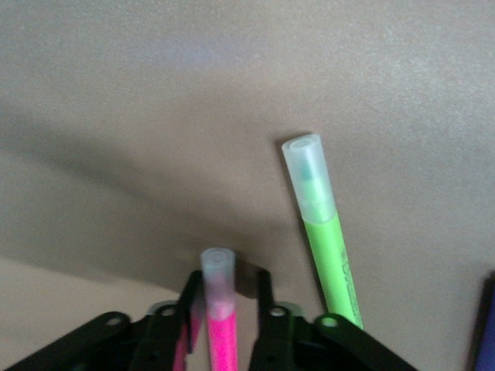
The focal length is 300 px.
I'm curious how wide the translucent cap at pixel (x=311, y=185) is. roughly 0.6 in
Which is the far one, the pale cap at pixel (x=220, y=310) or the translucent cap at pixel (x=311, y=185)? the pale cap
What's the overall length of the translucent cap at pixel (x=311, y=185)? roughly 1.5 in
